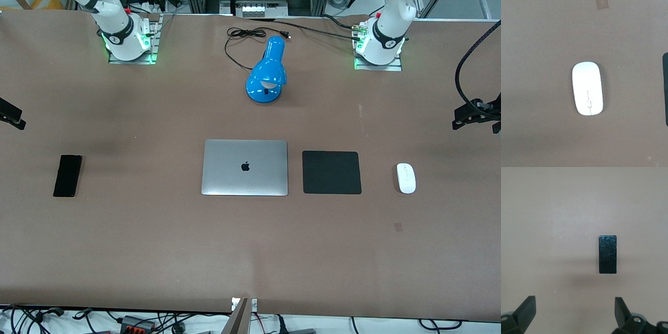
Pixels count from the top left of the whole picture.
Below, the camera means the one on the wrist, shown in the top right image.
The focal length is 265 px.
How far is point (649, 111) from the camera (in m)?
0.567
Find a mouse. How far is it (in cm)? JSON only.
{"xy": [587, 89], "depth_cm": 54.8}
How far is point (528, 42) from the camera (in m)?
0.539
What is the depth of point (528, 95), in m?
0.558
